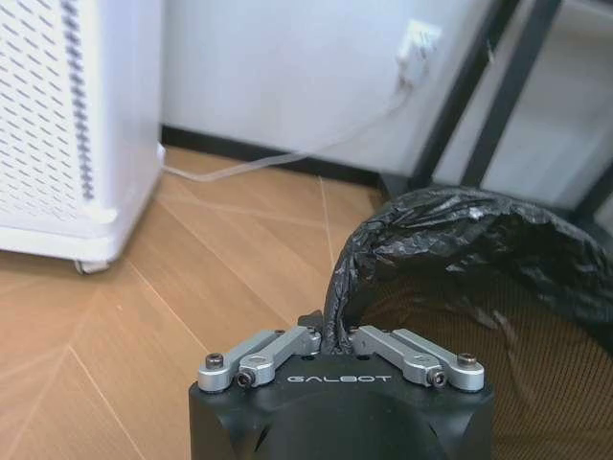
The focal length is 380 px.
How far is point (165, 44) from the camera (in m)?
0.852
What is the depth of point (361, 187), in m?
1.086
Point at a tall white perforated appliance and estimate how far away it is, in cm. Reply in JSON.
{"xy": [81, 155], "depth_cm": 45.8}
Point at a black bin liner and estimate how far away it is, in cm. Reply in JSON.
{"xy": [477, 270], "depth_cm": 25.4}
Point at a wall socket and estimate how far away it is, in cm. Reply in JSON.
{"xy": [420, 40], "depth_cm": 85.6}
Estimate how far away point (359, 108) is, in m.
0.958
